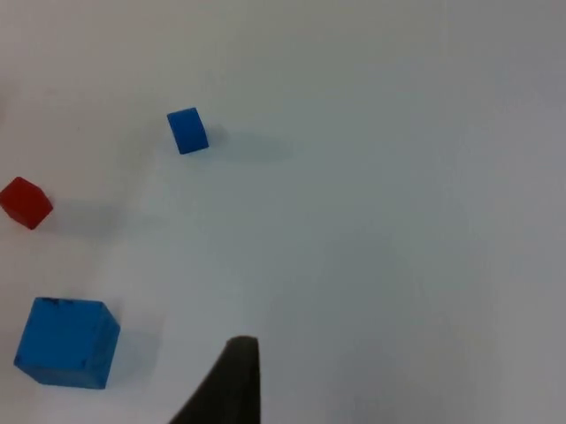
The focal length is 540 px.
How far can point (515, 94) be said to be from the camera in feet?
1.809

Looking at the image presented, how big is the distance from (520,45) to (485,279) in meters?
0.298

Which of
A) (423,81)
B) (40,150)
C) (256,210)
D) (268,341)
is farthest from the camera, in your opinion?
(423,81)

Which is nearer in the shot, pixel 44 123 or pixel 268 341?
pixel 268 341

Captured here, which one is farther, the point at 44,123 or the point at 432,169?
the point at 44,123

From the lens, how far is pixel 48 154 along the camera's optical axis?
52.0cm

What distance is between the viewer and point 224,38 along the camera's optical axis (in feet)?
1.987

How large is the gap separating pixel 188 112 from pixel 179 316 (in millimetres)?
193

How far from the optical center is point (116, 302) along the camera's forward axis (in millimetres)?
437

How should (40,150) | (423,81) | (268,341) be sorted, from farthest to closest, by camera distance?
1. (423,81)
2. (40,150)
3. (268,341)

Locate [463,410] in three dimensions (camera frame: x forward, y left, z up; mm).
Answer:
(388, -130, -131)

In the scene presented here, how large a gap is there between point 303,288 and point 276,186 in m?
0.106

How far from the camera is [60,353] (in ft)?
1.206

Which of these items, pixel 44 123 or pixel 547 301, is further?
pixel 44 123

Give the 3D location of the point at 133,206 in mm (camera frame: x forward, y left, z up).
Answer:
(487, 134, 19)

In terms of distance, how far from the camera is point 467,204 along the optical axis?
48.1cm

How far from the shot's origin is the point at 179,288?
44.3 centimetres

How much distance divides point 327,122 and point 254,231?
0.478 feet

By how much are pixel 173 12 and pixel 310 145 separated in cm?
25.3

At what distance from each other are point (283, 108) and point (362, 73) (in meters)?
0.096

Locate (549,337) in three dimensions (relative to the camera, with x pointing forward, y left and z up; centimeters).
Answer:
(41.5, -20.4, -8.4)

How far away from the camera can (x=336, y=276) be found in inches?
17.54

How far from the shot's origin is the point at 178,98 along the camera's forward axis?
557 mm
